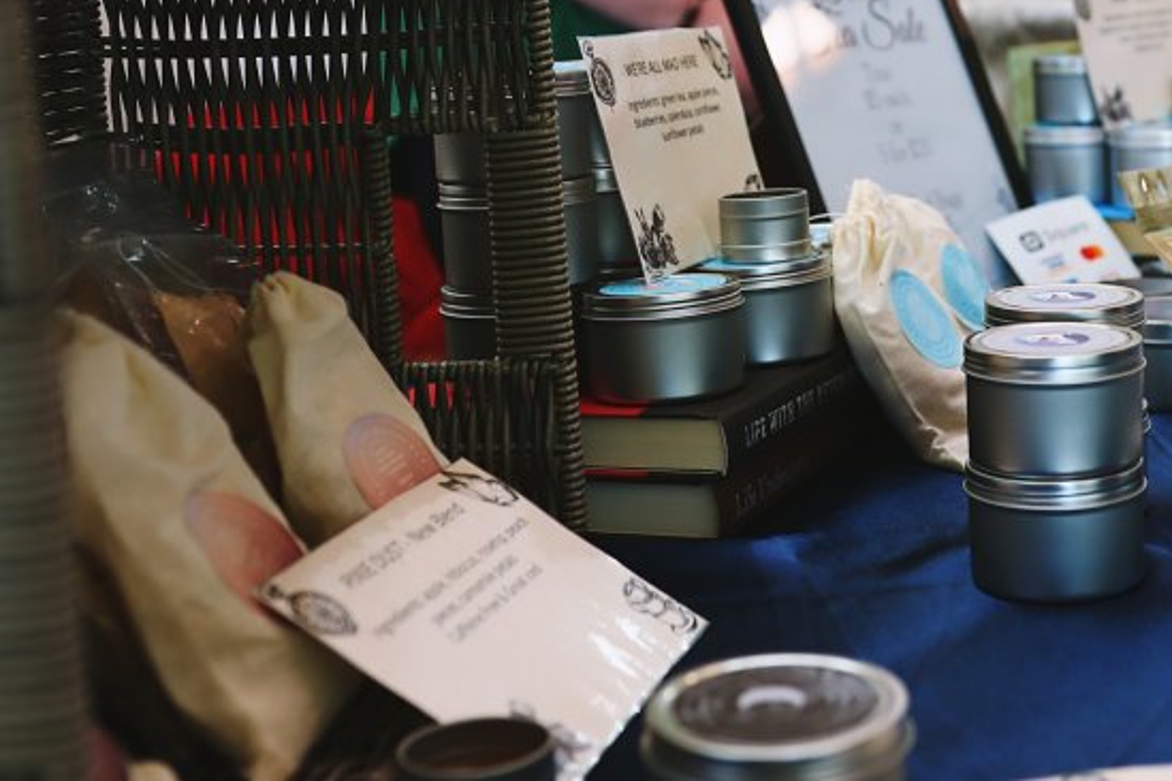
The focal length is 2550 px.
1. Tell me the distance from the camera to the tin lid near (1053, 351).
108.5 cm.
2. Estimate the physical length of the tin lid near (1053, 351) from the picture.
7.5 cm.
